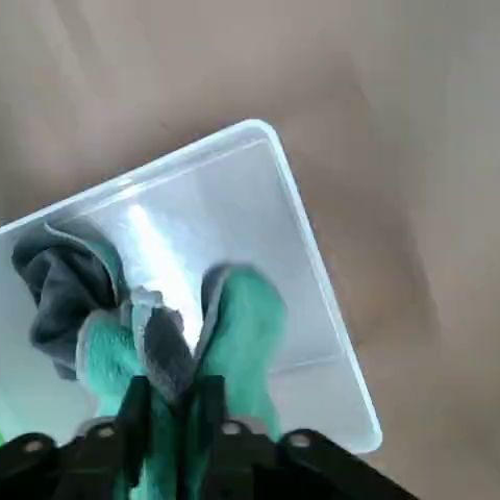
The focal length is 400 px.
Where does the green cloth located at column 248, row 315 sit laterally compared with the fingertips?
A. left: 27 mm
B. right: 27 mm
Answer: B
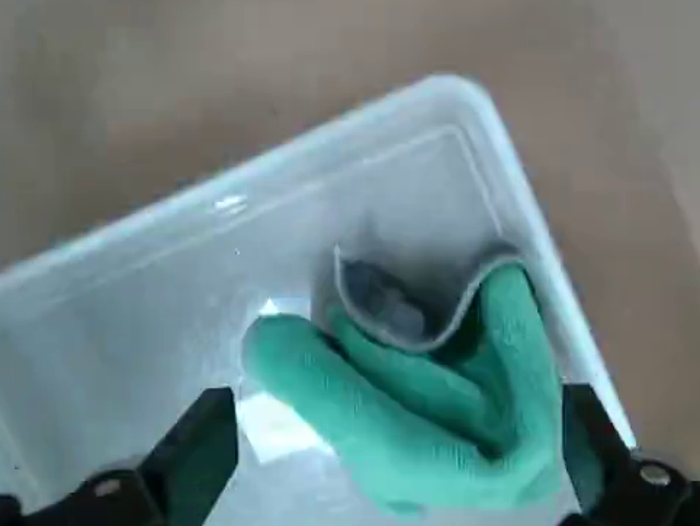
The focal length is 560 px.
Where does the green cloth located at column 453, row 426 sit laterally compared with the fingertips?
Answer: Right: 15 mm.
